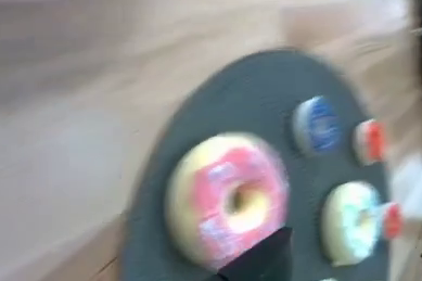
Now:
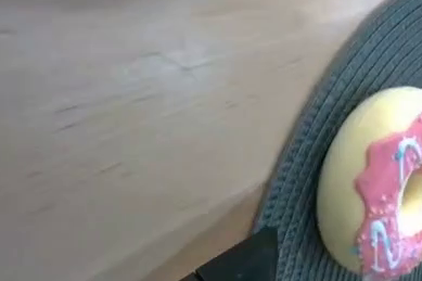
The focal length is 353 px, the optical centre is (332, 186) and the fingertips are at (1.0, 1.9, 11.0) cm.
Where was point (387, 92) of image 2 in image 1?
[205, 141]
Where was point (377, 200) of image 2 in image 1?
[203, 208]
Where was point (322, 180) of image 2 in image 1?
[166, 204]
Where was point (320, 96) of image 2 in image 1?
[158, 150]
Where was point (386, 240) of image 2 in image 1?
[218, 234]
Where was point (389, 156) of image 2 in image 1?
[206, 179]
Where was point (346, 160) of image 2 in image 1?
[178, 187]
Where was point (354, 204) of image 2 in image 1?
[188, 213]
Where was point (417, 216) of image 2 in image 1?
[249, 218]
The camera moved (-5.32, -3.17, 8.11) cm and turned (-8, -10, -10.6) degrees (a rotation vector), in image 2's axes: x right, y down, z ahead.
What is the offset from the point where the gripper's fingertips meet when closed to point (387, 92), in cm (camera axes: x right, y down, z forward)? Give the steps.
Same point in image 1: (205, 141)
Lens distortion: small
Without the rotation = (205, 141) rotated by (8, 10, 10.6) degrees = (283, 76)
Disparity in x = 283 - 387 = -104 px
Pixels from centre = 283 - 332 = -49 px
Depth = (focal length * move right - pixels from centre * move ahead) / disparity = (353 * (-5.32) - (-49) * 8.11) / (-104) = (-1877.96 - (-397.39)) / (-104) = -1480.57 / (-104) = 14.2 cm
Right of the camera = (x - centre x) * depth / focal length = (387 - 332) * 14.2 / 353 = 2.2 cm
Down from the camera = (y - centre y) * depth / focal length = (92 - 186) * 14.2 / 353 = -3.8 cm
Offset = (right, down, depth) - fingertips = (2.2, -3.8, 14.2) - (1.0, 1.9, 11.0) = (1.2, -5.7, 3.2) cm
Is that point where the fingertips would close? no
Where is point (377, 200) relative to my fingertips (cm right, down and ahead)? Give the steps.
Same point in image 1: (203, 208)
Lens distortion: small
Without the rotation = (203, 208) rotated by (8, 10, 10.6) degrees = (271, 141)
Disparity in x = 271 - 377 = -106 px
Pixels from centre = 271 - 332 = -61 px
Depth = (focal length * move right - pixels from centre * move ahead) / disparity = (353 * (-5.32) - (-61) * 8.11) / (-106) = (-1877.96 - (-494.71)) / (-106) = -1383.25 / (-106) = 13.0 cm
Right of the camera = (x - centre x) * depth / focal length = (377 - 332) * 13.0 / 353 = 1.7 cm
Down from the camera = (y - centre y) * depth / focal length = (200 - 186) * 13.0 / 353 = 0.5 cm
Offset = (right, down, depth) - fingertips = (1.7, 0.5, 13.0) - (1.0, 1.9, 11.0) = (0.7, -1.4, 2.0) cm
Is that point where the fingertips would close? no
